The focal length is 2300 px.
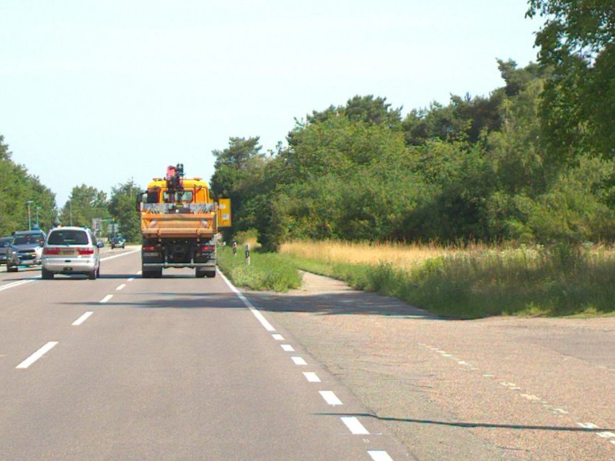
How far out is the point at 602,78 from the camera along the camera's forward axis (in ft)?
160

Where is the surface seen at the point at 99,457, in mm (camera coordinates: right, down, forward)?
(-1391, 1508, 15358)

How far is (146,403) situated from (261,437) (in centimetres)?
341

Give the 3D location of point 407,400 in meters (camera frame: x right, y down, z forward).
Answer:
(0.90, 1.51, 20.72)

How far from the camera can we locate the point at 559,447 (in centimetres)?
1693

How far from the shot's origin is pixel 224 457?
15.2 m

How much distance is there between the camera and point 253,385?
72.5 ft

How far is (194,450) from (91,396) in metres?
5.16

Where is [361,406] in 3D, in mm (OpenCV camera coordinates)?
(470, 1508, 19944)

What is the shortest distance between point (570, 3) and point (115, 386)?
2586cm

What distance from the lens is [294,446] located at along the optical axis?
1608 cm

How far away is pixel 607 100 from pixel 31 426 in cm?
2937

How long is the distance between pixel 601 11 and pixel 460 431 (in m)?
30.0

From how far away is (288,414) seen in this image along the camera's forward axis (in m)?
18.6

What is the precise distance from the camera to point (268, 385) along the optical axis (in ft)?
72.5

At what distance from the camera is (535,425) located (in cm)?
1878

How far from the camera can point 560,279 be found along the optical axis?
5169 cm

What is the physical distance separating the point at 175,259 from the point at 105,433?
5865 cm
